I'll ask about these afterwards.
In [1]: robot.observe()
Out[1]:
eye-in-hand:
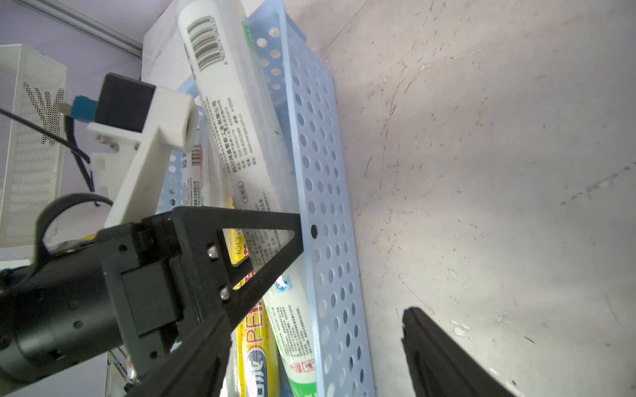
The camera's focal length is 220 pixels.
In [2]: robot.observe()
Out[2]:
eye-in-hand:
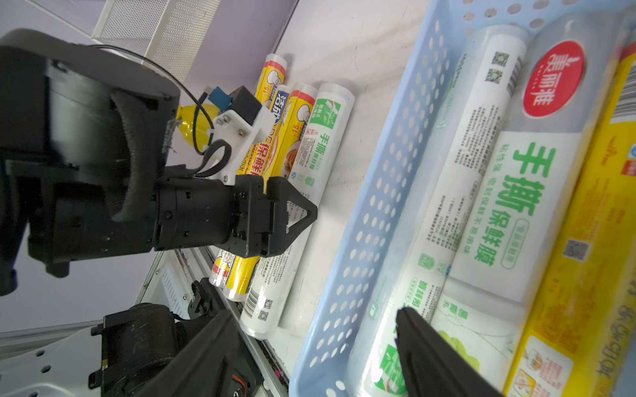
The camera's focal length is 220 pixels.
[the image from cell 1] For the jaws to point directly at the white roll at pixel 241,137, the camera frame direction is up.
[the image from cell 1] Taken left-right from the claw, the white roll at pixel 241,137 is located 5.0 centimetres left.
